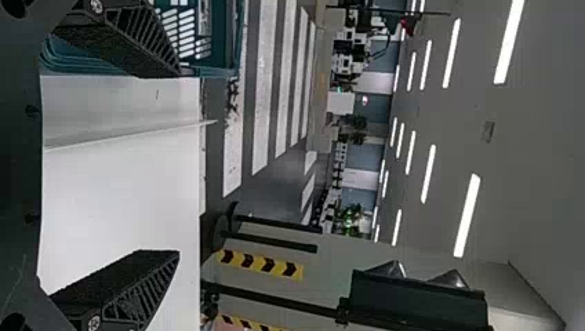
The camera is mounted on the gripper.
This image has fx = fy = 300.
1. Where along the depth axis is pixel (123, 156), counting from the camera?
Approx. 17.9 in.
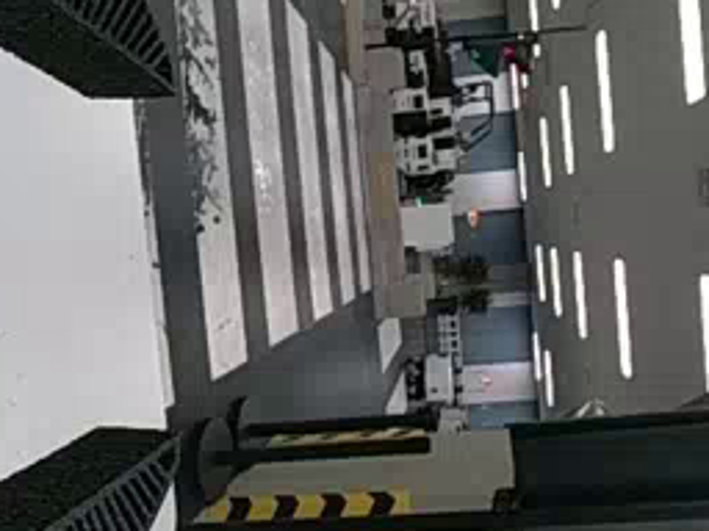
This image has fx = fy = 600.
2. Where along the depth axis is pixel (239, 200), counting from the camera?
Approx. 118.7 in.
